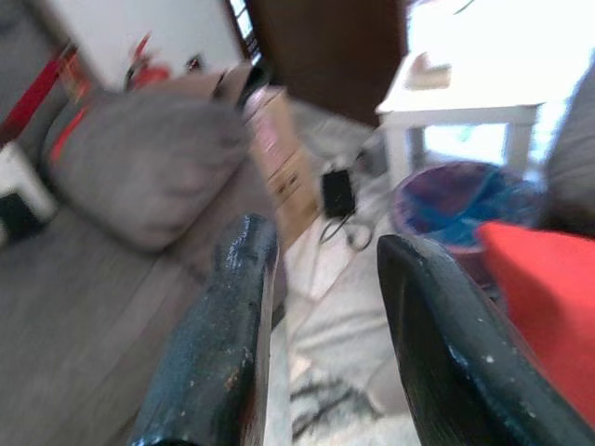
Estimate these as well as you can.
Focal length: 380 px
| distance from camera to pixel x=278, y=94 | 945 mm. |
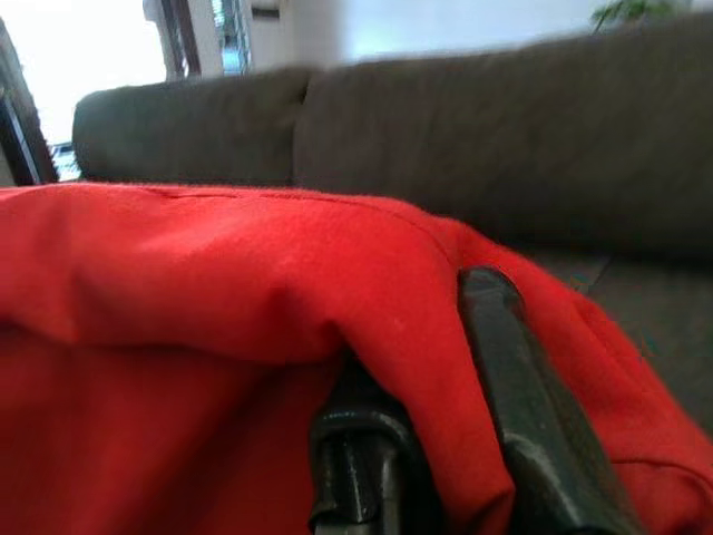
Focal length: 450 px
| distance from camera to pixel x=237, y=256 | 65 mm. |
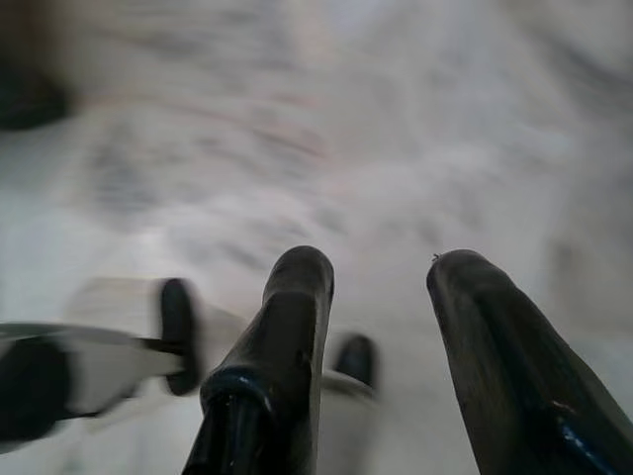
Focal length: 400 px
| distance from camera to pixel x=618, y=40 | 773 mm. |
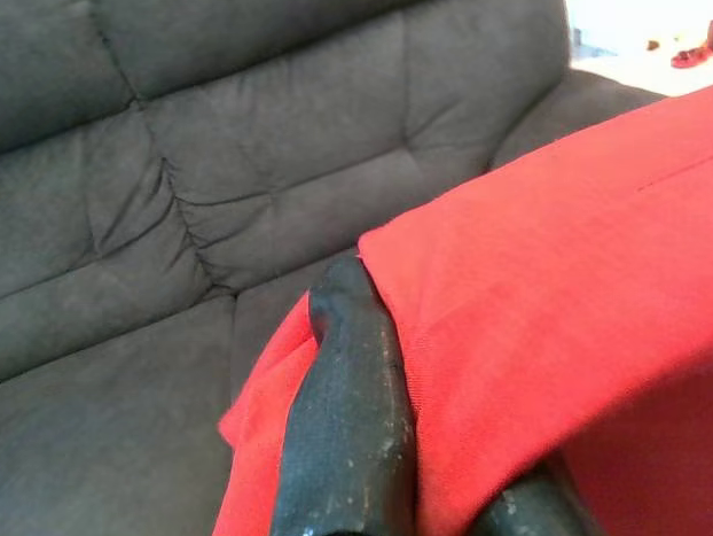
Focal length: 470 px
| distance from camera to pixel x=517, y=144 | 714 mm. |
